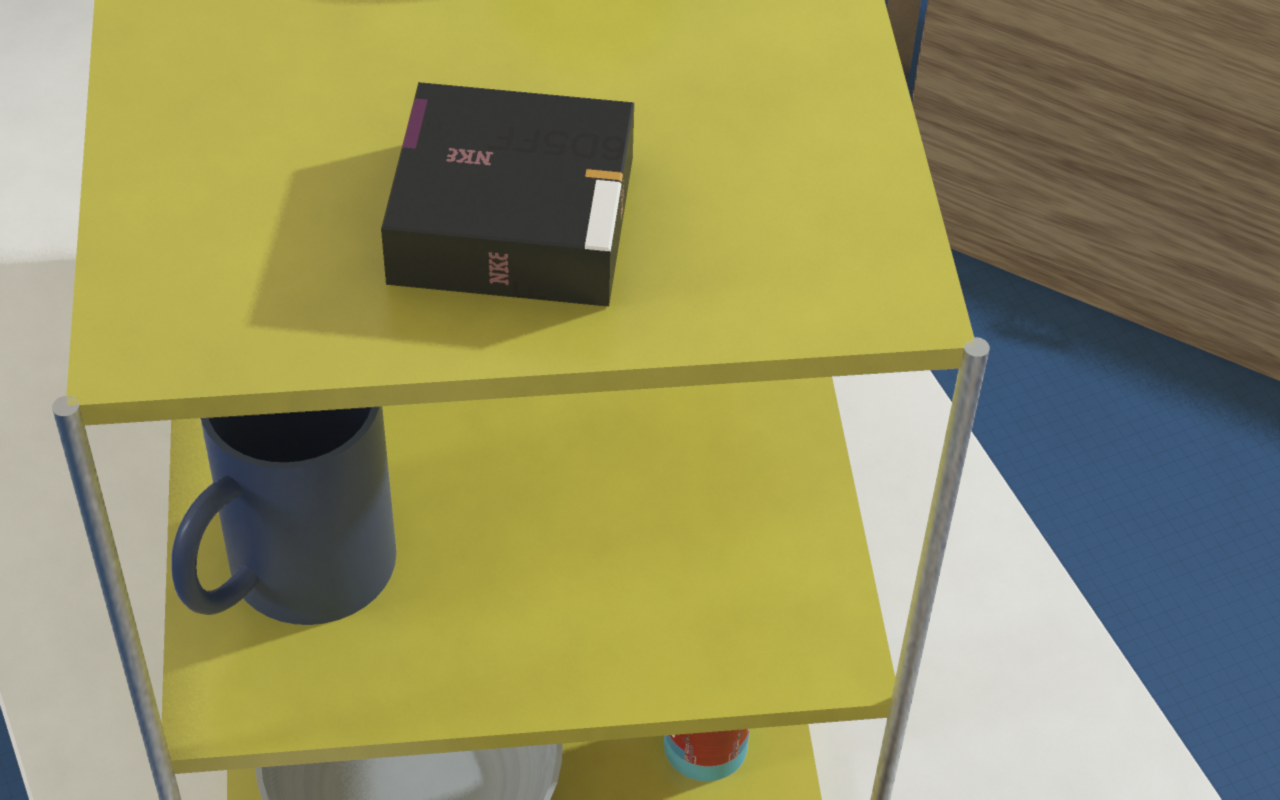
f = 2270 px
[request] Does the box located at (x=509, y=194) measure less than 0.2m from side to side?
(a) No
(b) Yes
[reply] (b) Yes
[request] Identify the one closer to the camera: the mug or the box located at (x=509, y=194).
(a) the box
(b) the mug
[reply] (a) the box
